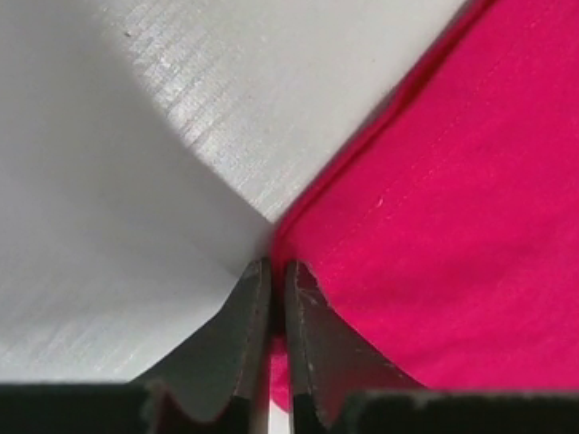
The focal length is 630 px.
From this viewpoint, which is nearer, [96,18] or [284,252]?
[96,18]

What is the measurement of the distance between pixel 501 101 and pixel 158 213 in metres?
0.093

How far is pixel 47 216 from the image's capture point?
0.393 ft

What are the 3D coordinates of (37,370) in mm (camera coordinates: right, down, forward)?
(-54, 33, 133)

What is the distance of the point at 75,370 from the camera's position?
0.137m

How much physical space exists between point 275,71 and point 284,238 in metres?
0.040

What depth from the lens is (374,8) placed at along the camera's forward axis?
5.17 inches

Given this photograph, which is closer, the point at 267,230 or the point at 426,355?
the point at 267,230

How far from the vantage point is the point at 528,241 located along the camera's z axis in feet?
0.631

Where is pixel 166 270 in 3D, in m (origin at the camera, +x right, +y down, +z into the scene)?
(-0.027, 0.012, 0.137)

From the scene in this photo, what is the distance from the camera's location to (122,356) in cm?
14.1

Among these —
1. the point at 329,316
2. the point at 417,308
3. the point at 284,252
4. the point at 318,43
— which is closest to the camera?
the point at 329,316

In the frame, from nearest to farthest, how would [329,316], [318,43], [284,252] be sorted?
[329,316] < [318,43] < [284,252]

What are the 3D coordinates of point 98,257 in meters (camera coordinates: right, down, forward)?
(-0.039, 0.008, 0.128)

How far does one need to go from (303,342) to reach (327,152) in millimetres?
59

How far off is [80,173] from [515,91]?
0.364ft

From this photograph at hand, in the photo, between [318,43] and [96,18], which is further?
[318,43]

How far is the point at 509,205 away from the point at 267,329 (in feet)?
0.352

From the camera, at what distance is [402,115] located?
149mm

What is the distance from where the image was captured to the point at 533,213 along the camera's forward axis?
0.616 feet

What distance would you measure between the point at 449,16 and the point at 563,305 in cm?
12.2

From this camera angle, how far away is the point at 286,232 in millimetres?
148

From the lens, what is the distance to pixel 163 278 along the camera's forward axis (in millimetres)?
137
